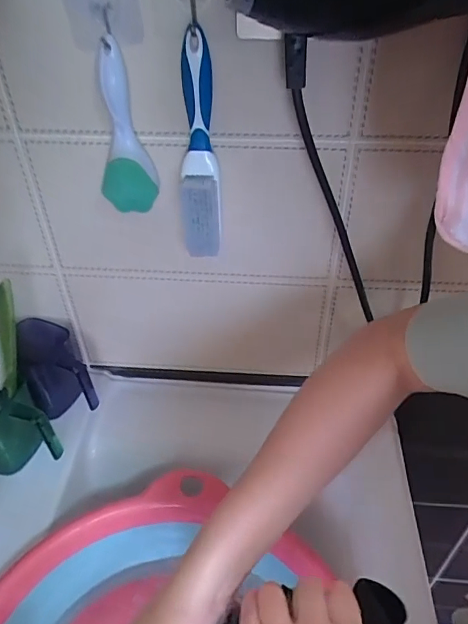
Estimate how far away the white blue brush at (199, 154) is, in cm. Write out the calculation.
Opposite edges: (199, 24), (198, 256)
Real size parallel to the image plane ≈ 19.8 cm
Size in pixels = √((199 − 198)² + (256 − 24)²) = 232 px
Focal length ≈ 470 px
Distance = focal length × real size / size in pixels = 470 × 19.8 / 232 = 40.1 cm
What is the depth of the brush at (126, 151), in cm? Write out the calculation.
Opposite edges: (111, 34), (117, 209)
Real size parallel to the image plane ≈ 14.9 cm
Size in pixels = √((117 − 111)² + (209 − 34)²) = 175 px
Distance = focal length × real size / size in pixels = 470 × 14.9 / 175 = 40.0 cm
